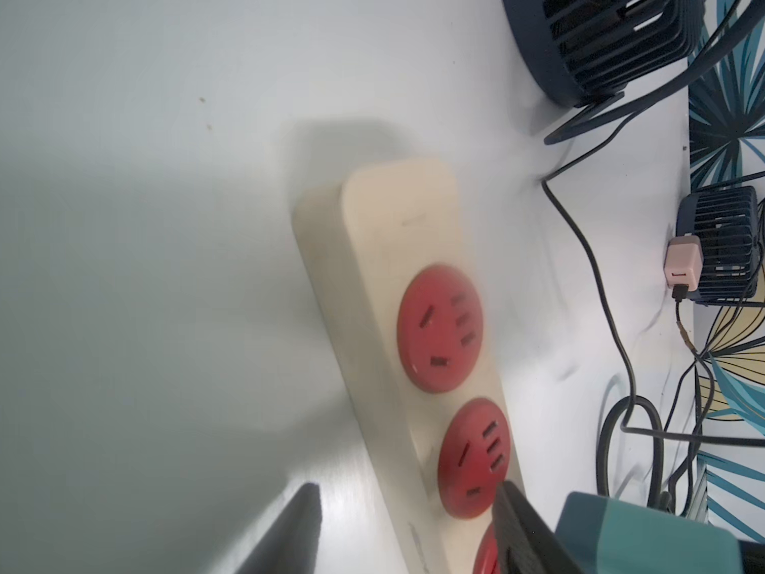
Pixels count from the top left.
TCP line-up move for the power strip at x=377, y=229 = 7 mm to the left, 64 mm up
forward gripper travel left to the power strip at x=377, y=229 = 25 mm
